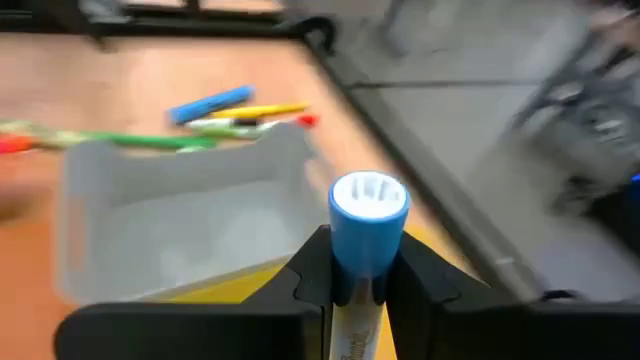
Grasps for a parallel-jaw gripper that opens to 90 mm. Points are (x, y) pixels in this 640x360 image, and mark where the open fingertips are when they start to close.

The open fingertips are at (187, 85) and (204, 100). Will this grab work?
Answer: No

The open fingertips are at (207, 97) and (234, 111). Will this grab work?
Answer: Yes

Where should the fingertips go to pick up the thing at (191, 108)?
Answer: [[198, 94], [228, 119]]

